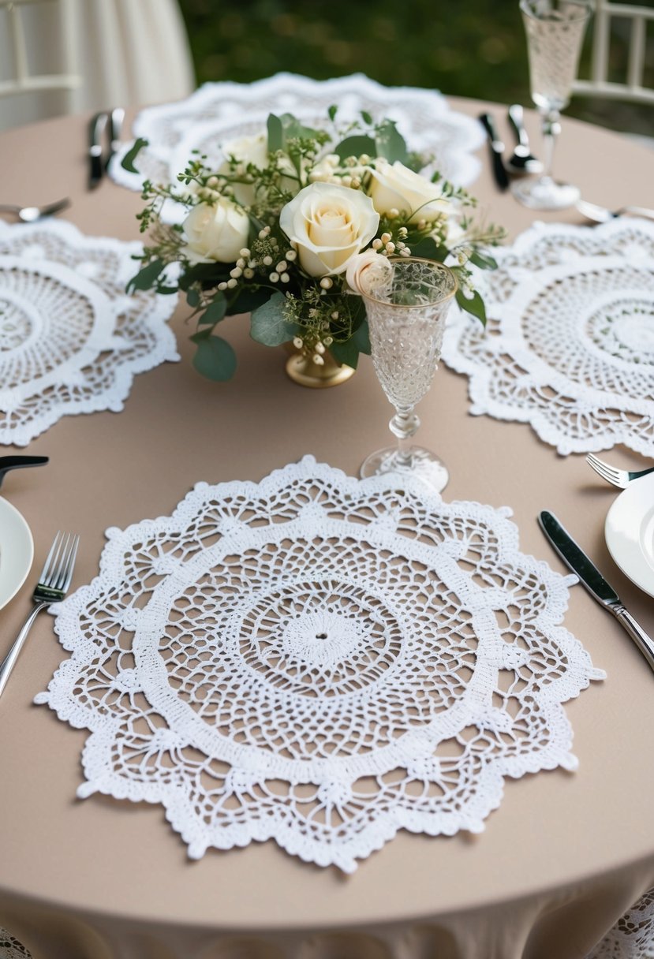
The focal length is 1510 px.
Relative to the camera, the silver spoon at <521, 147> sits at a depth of 1.6 m.
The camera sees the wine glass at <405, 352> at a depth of 1.2 m.
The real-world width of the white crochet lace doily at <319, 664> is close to 0.4 m.
